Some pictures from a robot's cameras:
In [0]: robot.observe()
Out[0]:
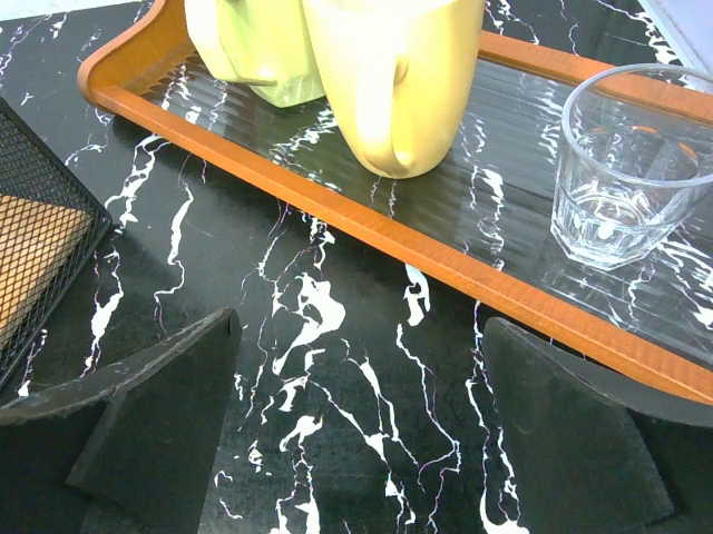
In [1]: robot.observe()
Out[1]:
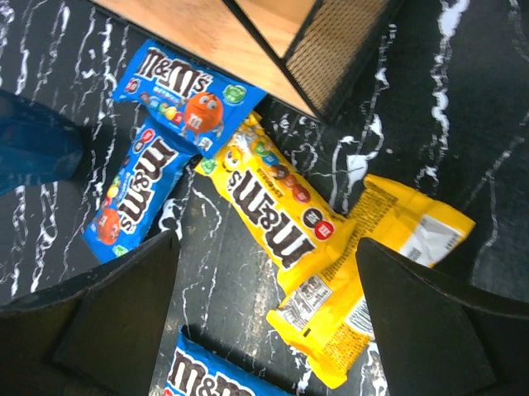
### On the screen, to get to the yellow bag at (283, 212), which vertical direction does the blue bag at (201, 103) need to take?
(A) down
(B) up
(A) down

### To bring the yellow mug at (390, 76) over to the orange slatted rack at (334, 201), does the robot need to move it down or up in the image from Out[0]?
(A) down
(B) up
(A) down

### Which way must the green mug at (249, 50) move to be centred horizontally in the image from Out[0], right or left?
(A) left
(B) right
(B) right

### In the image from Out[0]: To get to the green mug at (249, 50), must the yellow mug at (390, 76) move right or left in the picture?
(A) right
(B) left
(B) left

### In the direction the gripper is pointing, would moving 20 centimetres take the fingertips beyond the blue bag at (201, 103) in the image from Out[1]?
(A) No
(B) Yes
(B) Yes

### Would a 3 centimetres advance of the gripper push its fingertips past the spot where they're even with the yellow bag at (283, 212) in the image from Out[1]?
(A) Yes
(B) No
(B) No

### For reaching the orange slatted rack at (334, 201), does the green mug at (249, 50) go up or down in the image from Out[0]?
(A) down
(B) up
(A) down

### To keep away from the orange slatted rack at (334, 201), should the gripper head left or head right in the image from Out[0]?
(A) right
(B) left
(A) right

